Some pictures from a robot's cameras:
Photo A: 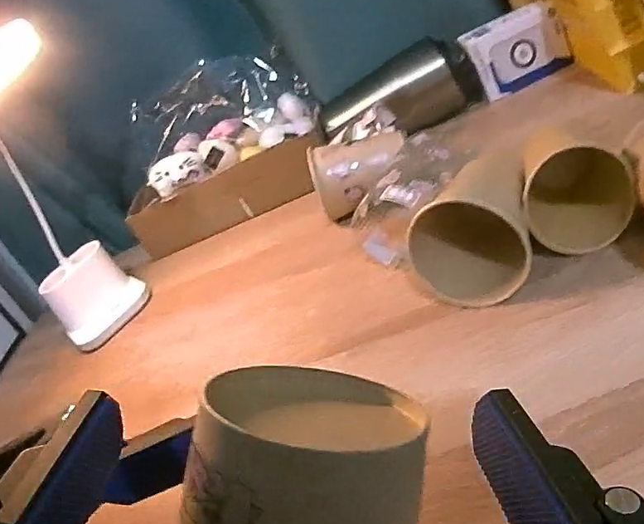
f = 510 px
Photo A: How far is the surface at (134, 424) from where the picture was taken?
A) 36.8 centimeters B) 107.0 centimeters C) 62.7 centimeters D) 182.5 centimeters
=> A
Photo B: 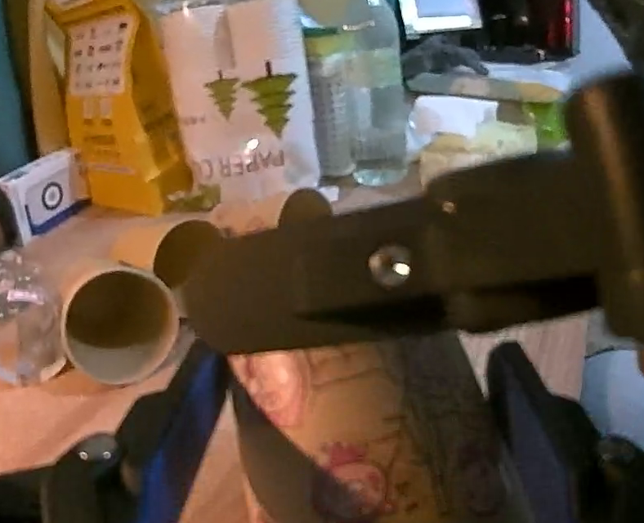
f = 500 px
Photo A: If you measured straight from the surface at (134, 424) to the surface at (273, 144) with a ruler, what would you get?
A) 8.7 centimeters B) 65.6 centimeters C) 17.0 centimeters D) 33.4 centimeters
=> D
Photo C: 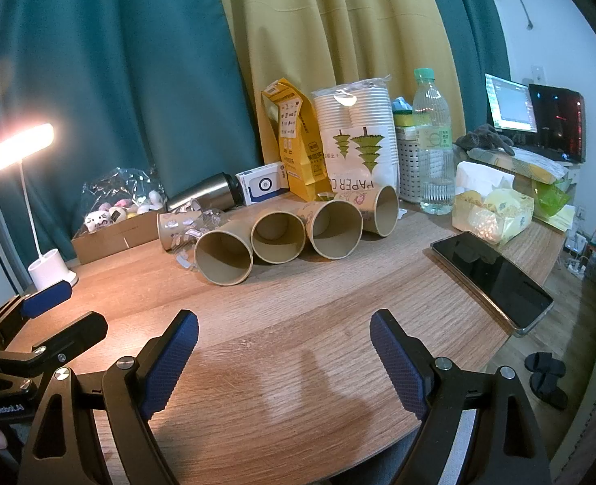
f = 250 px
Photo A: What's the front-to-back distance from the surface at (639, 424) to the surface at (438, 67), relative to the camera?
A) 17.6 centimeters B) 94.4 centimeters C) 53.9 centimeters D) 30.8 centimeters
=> D
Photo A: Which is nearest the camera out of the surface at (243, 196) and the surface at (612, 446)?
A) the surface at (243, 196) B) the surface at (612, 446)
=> B
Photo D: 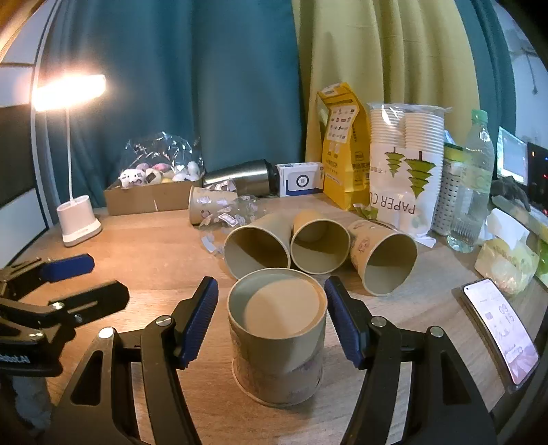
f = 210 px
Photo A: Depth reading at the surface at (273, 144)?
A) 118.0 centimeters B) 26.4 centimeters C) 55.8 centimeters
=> C
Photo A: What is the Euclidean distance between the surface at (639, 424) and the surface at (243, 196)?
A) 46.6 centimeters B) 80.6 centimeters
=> A
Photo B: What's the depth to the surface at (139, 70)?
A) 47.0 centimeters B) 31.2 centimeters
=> A
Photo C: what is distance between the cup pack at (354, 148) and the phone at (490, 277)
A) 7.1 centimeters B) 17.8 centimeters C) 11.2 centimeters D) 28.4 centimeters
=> D
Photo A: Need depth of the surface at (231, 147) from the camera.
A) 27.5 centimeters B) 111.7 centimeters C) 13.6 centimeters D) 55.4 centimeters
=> D
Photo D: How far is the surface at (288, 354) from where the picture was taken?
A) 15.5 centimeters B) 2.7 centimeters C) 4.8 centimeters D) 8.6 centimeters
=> D
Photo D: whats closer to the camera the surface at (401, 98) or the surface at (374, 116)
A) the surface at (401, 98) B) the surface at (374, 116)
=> B
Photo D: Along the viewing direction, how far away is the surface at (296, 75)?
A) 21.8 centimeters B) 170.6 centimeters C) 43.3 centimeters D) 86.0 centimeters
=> C
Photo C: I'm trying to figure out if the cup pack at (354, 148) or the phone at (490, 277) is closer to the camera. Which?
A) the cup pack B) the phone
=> B
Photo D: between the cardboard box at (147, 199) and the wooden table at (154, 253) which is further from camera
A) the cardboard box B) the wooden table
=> A
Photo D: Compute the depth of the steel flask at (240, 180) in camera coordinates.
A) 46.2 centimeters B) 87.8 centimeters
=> A
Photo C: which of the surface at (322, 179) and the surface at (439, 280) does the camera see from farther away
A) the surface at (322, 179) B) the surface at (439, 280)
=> A
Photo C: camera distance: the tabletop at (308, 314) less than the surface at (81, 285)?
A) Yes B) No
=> A
